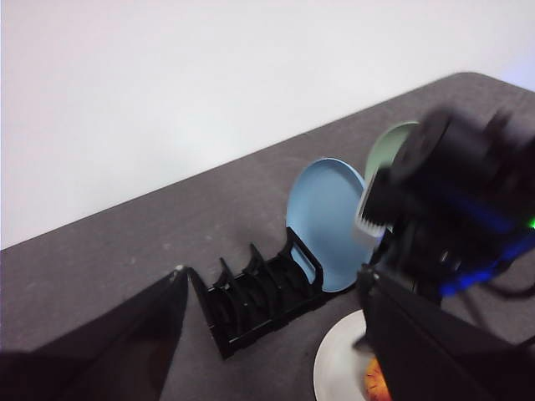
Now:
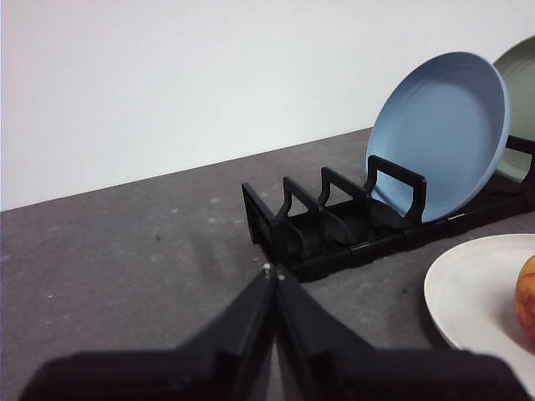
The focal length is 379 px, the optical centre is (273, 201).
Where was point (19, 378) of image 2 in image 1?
out of view
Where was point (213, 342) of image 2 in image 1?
on the gripper
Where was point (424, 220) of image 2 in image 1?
[323, 289]
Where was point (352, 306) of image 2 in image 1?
[271, 371]
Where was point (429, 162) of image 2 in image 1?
[329, 237]
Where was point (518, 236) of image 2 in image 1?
hidden
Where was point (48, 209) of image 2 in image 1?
[18, 258]
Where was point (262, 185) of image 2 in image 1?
[206, 225]
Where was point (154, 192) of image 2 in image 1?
[111, 234]
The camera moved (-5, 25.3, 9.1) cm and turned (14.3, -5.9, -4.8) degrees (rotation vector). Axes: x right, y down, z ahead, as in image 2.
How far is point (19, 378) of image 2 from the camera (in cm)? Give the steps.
In image 1: out of view, so can't triangulate
Depth ~ 32.0 cm
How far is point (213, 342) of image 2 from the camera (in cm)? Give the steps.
In image 1: it moves with the camera, so can't triangulate
Depth ~ 8.1 cm
